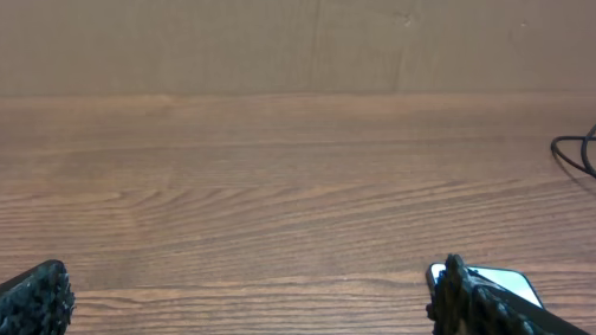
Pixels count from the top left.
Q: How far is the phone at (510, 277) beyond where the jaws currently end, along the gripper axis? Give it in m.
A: Looks like 0.152 m.
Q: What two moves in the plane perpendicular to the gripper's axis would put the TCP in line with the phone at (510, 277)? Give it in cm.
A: It's 19.6 cm right and 15.0 cm down in the gripper's frame.
